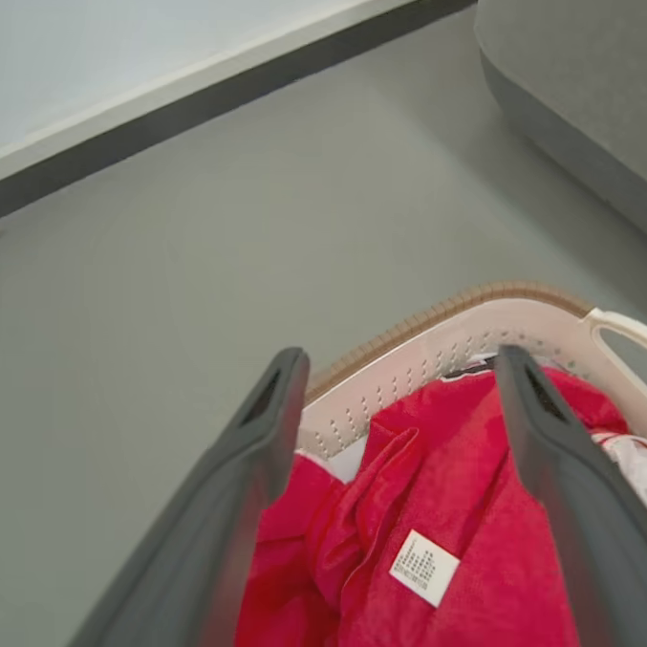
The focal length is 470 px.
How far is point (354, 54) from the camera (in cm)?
64.4
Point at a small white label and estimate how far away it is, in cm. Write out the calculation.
Location: (425, 565)
Endpoints: (398, 552), (449, 584)
Size in pixels = √((449 - 398)² + (584 - 552)²) = 60 px
True size ≈ 3.2 cm
Distance = focal length × true size / size in pixels = 470 × 3.2 / 60 = 25.1 cm
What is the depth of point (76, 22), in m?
0.433
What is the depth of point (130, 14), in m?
0.457
